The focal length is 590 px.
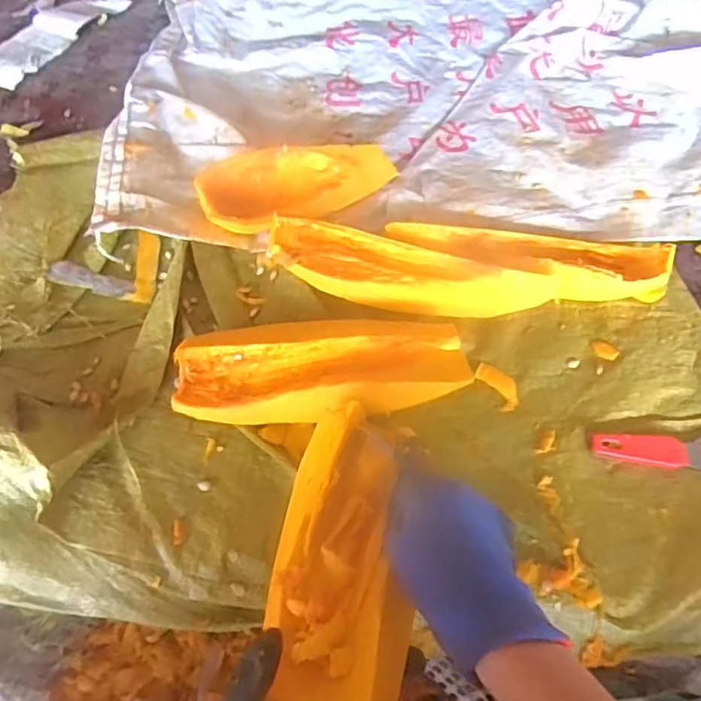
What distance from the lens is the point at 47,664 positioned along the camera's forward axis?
688mm

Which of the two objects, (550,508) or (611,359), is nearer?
(550,508)

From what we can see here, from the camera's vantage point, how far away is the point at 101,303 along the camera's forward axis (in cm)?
61.3

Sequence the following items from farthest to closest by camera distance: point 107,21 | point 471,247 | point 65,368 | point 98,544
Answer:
1. point 107,21
2. point 471,247
3. point 65,368
4. point 98,544

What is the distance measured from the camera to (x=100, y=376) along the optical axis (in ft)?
1.840

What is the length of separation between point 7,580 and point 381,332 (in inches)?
14.89

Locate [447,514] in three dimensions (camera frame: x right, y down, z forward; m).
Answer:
(0.081, 0.137, 0.492)

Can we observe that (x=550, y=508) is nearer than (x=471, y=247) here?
Yes

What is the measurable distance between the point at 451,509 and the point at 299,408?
15.4cm

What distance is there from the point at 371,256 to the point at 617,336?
0.875ft

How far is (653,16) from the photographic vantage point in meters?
0.924

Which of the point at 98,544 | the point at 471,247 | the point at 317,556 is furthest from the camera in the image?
the point at 471,247

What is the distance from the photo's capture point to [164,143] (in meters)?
0.724

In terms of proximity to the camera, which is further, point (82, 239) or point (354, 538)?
point (82, 239)

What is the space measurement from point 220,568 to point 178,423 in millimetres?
139

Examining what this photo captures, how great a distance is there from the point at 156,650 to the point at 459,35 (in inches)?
37.03

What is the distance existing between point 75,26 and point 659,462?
97.8cm

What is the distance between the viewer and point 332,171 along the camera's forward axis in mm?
688

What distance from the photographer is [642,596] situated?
1.531ft

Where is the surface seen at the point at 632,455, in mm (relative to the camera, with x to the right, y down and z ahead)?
(257, 95, 536)

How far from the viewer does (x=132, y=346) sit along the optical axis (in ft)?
1.889

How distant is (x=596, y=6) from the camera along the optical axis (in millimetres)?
911

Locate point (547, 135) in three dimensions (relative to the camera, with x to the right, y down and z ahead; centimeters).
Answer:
(25.2, -27.5, 75.5)
